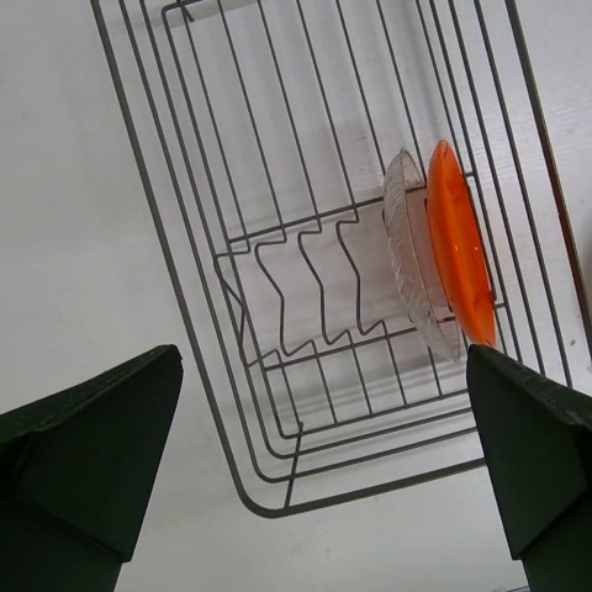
Operator: From the middle of the image, which direction, right or left, should a sideways sweep go so that it reaches the border having never met the orange plate seen at (454, 231)?
Robot: left
Operator: Suppose the photo fades out column by column, beginning on the left. Is the orange plate seen at (454, 231) gone before the middle of the picture?
Robot: no
